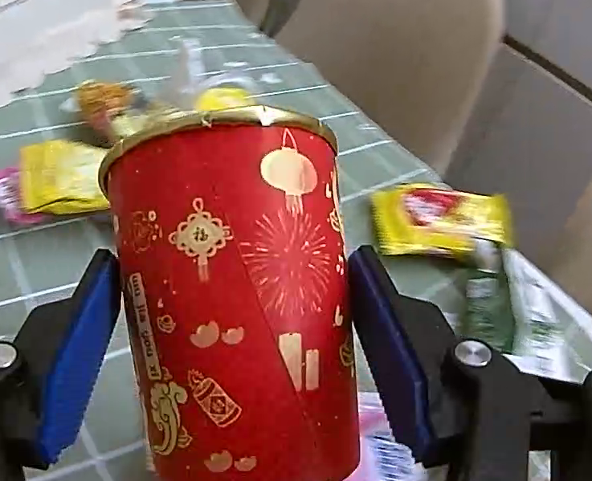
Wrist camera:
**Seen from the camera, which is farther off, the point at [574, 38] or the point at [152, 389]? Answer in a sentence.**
In terms of distance to the camera, between the point at [574, 38] and the point at [152, 389] the larger belongs to the point at [574, 38].

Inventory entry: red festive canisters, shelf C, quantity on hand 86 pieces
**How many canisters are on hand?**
There are 86 pieces on hand.

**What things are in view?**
A red cylinder with gold designs, a gripper with blue pads, several colorful wrapped items and a green tablecloth with pale lines are in view.

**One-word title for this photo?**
Festive

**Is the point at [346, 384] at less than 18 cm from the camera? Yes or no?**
Yes.

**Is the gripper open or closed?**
Partly open, around the cylinder

